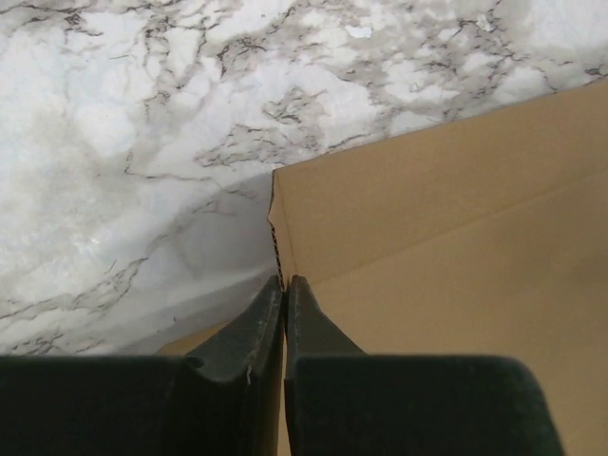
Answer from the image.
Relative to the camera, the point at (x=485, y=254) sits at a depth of 24.2 cm.
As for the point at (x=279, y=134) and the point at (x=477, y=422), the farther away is the point at (x=279, y=134).
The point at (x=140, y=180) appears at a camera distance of 18.8 cm.
